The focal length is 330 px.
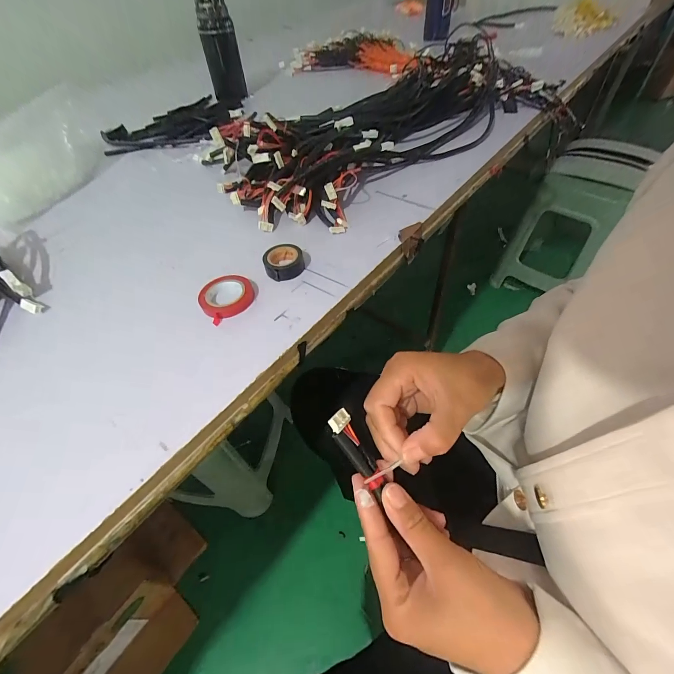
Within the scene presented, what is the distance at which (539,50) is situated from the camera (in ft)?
2.918

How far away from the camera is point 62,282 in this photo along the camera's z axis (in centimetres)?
42.7

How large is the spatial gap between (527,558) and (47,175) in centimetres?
85.3

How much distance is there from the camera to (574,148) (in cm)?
112.4

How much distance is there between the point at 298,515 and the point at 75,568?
81.2 cm

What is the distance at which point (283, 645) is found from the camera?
81.1 centimetres

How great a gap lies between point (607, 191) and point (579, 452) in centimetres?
125.2

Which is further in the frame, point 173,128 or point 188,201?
point 173,128

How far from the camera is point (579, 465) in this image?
202mm

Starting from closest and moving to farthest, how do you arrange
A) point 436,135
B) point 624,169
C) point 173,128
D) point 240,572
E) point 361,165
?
point 361,165
point 436,135
point 173,128
point 240,572
point 624,169

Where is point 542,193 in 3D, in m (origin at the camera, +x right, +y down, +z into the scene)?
(0.665, -0.464, 1.057)

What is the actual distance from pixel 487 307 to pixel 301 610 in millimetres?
1285

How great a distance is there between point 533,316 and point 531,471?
162 mm

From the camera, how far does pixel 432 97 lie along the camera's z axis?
60.1 cm

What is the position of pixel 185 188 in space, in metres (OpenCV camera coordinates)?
(-0.280, -0.276, 0.607)

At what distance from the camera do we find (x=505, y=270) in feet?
4.402

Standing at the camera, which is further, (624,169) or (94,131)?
(624,169)

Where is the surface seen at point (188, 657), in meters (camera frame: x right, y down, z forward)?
(-0.347, 0.749, 0.768)

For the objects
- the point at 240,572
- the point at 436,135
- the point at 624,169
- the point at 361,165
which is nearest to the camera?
the point at 361,165

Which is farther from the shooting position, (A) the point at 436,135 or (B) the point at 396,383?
(A) the point at 436,135

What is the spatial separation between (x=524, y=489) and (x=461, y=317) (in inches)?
52.53

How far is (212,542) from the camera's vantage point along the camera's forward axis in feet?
2.927

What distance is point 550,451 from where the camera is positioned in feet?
0.777
